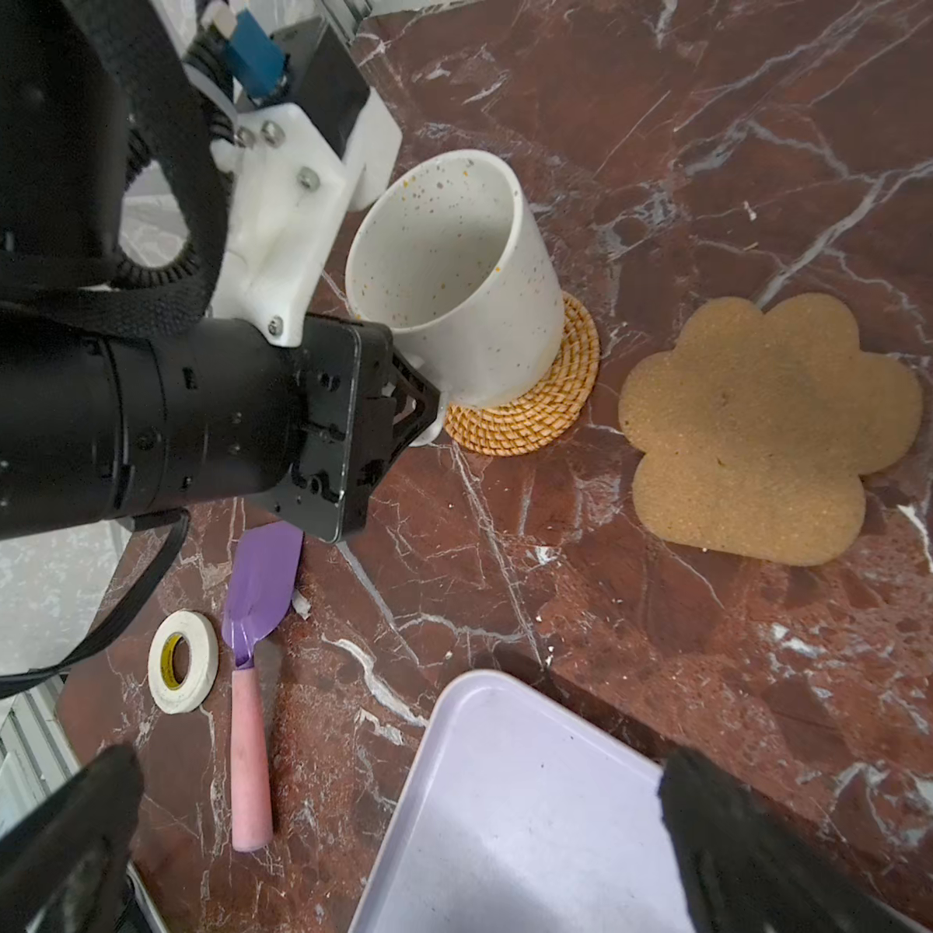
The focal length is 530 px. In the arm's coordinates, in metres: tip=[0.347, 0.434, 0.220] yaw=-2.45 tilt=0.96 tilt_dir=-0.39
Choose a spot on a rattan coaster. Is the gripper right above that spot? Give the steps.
Rattan coaster: pixel (513, 429)
Going straight down, the gripper lands at: (622, 704)
Error right in the image ≈ -0.041 m
Error up in the image ≈ 0.143 m
Image right, in the arm's axes = (cos(yaw), sin(yaw)) = (cos(-2.45), sin(-2.45)) = (-0.770, -0.638)
Image up, in the arm's axes = (-sin(yaw), cos(yaw)) = (0.638, -0.770)
Move = error right × image right + error up × image up = -0.041 × (-0.770, -0.638) + 0.143 × (0.638, -0.770) = (0.123, -0.084) m
Goal = tip + move = (0.347, 0.434) + (0.123, -0.084) = (0.470, 0.350) m
Length of the move = √(0.123² + (-0.084)²) = 0.149 m
Lined up (within 0.02 m)? 0.149 ≥ 0.02, so no
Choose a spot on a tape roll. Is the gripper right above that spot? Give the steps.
Tape roll: pixel (186, 627)
Going straight down, the gripper lands at: (622, 704)
Error right in the image ≈ -0.320 m
Error up in the image ≈ 0.047 m
Image right, in the arm's axes = (cos(yaw), sin(yaw)) = (cos(-2.45), sin(-2.45)) = (-0.770, -0.638)
Image up, in the arm's axes = (-sin(yaw), cos(yaw)) = (0.638, -0.770)
Move = error right × image right + error up × image up = -0.320 × (-0.770, -0.638) + 0.047 × (0.638, -0.770) = (0.276, 0.168) m
Goal = tip + move = (0.347, 0.434) + (0.276, 0.168) = (0.623, 0.602) m
Length of the move = √(0.276² + 0.168²) = 0.323 m
Lined up (within 0.02 m)? 0.323 ≥ 0.02, so no
